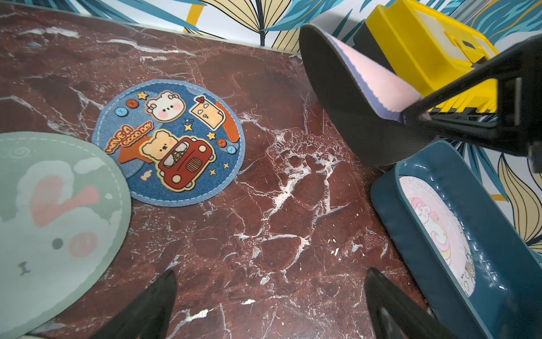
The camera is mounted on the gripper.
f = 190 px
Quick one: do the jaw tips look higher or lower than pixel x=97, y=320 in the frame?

In the frame, the jaw tips appear higher than pixel x=97, y=320.

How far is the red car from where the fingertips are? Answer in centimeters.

The distance from the fingertips to the red car is 19.6cm.

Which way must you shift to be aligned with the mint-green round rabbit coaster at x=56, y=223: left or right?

To line up with the mint-green round rabbit coaster, the gripper must shift left.

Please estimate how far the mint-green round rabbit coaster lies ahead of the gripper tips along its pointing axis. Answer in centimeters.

In the pointing direction, the distance still to close between the jaws and the mint-green round rabbit coaster is 7.6cm.

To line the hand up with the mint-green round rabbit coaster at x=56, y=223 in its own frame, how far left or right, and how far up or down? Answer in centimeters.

The in-plane displacement from the gripper axis to the mint-green round rabbit coaster at x=56, y=223 amounts to 20.3cm to the left and 3.7cm down.

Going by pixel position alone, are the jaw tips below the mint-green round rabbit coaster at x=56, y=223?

Yes.

